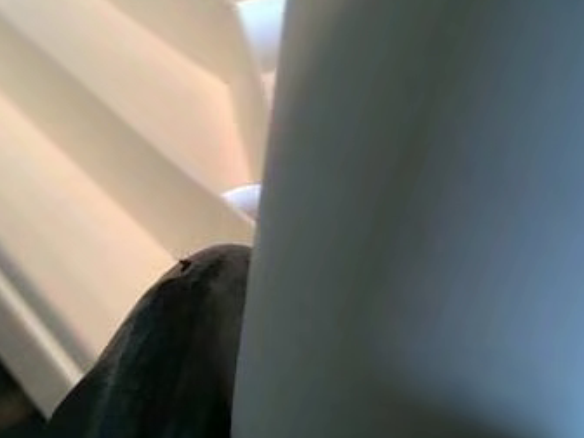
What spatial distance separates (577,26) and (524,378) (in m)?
0.026

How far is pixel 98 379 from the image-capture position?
0.066 meters

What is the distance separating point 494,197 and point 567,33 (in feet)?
0.040

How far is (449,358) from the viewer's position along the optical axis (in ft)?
0.175

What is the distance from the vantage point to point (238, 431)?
0.064 m

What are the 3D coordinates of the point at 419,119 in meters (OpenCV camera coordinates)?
(0.009, -0.007, 0.049)

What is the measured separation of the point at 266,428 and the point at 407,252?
0.067ft

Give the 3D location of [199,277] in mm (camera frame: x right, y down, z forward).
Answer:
(-10, 6, 78)

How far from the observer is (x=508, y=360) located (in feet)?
0.172

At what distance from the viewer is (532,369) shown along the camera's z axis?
2.05 inches

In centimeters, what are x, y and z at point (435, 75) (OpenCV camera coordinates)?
(1.0, -1.0, 4.7)

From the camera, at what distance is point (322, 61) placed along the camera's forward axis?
0.053 meters

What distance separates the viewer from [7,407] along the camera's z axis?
13.1 cm

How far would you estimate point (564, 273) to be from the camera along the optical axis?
50 millimetres

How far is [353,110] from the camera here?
52 millimetres
